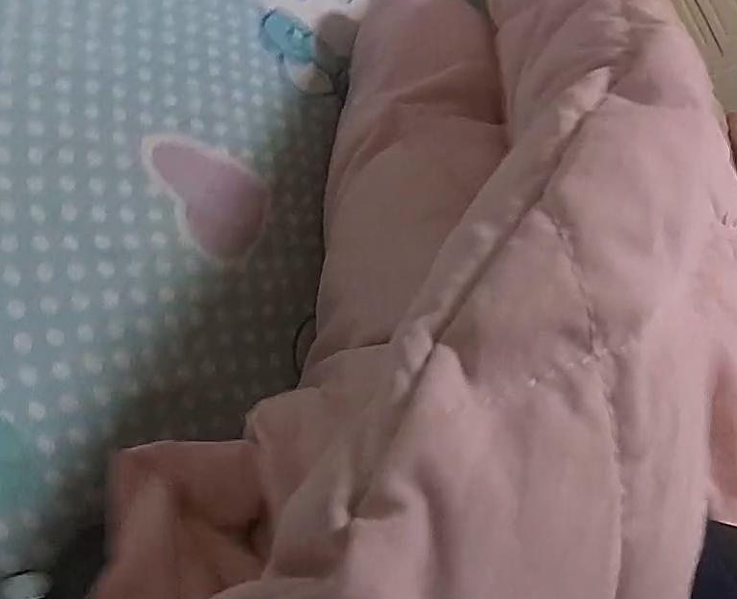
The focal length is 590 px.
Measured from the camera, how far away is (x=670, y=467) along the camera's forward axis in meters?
0.07

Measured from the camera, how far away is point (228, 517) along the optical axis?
97mm

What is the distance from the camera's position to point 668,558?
67 mm

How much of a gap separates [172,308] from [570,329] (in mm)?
89

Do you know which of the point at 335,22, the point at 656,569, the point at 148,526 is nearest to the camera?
the point at 656,569

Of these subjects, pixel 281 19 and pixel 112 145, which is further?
pixel 281 19

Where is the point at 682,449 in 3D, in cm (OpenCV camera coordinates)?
(4.4, 2.1, 7.3)

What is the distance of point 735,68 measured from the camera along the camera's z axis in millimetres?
2084

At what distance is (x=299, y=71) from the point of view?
0.18 metres

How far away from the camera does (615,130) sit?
0.311ft

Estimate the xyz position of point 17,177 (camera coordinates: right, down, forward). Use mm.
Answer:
(-74, -26, 108)

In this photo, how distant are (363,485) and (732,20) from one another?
8.765 ft

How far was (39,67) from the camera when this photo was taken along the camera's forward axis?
114mm

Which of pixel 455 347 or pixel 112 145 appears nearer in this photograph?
pixel 455 347

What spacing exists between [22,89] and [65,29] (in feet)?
0.07

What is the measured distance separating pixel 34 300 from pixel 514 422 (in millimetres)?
93

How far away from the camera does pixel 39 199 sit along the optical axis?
111 mm

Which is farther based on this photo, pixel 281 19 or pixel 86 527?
pixel 281 19

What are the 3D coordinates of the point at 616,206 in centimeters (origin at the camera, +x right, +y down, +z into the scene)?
(3.9, -1.5, 8.7)

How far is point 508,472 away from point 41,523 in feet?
0.28

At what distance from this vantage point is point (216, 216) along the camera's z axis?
145mm

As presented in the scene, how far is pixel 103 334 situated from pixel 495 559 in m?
0.09

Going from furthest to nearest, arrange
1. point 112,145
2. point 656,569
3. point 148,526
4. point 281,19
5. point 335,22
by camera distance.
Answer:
point 335,22 → point 281,19 → point 112,145 → point 148,526 → point 656,569
